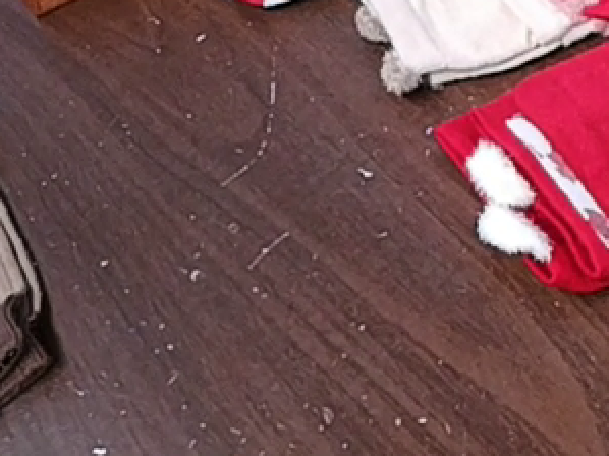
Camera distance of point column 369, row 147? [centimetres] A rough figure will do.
Maybe 25 cm.
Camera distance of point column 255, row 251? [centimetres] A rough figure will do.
Maybe 24 cm.
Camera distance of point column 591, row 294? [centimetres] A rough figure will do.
Maybe 20 cm.
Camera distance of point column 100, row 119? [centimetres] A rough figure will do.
Maybe 30 cm.
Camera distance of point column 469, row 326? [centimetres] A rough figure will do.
Maybe 20 cm.
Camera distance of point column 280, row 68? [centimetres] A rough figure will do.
Maybe 29 cm.
